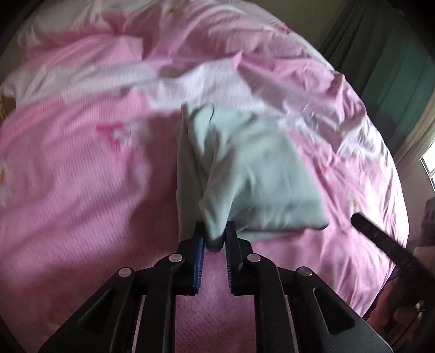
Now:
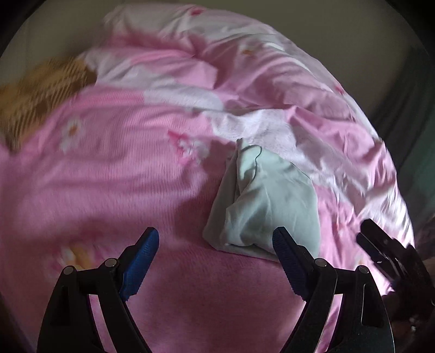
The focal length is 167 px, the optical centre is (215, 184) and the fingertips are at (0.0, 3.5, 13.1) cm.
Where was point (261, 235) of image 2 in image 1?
[252, 216]
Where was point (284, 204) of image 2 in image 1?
[266, 164]
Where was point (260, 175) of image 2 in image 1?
[223, 138]
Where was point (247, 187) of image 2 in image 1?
[214, 160]
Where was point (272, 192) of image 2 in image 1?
[246, 154]
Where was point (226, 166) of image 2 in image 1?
[177, 143]
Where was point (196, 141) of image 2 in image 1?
[133, 125]
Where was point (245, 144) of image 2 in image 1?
[192, 108]
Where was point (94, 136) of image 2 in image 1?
[20, 173]
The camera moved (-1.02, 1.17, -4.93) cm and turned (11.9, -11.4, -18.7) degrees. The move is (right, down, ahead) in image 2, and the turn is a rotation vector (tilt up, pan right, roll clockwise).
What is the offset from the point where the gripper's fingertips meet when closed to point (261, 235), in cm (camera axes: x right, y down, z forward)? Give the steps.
Match in image 1: (252, 216)
Lens distortion: small
Corrected for the turn = (252, 216) rotated by (-11.9, 11.4, 18.7) degrees = (272, 275)
Shift in y = 275 - 235 = 40 px
Pixels from centre = 275 - 184 = 91 px
Depth = (focal length * move down - pixels from centre * move ahead) / shift = (167 * 1.17 - 91 * (-4.93)) / 40 = (195.39 - (-448.63)) / 40 = 644.02 / 40 = 16.1 cm
Right of the camera ≈ 4.7 cm
Down from the camera ≈ 5.2 cm
From the fingertips = (right, down, depth) - fingertips = (4.7, 5.2, 16.1) - (0.0, 3.5, 13.1) = (4.7, 1.7, 3.0) cm
Would the fingertips close on that exact spot? no
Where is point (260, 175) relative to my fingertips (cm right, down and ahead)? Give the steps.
Match in image 1: (223, 138)
Lens distortion: small
Corrected for the turn = (223, 138) rotated by (-11.9, 11.4, 18.7) degrees = (265, 183)
Shift in y = 183 - 175 = 8 px, too small to triangulate
Depth by eye ≈ 20.2 cm
Right of the camera = (x - centre x) * depth / focal length = (260 - 215) * 20.2 / 167 = 5.4 cm
Down from the camera = (y - centre y) * depth / focal length = (175 - 184) * 20.2 / 167 = -1.1 cm
From the fingertips = (right, down, depth) - fingertips = (5.4, -1.1, 20.2) - (0.0, 3.5, 13.1) = (5.4, -4.6, 7.1) cm
Would the fingertips close on that exact spot? no
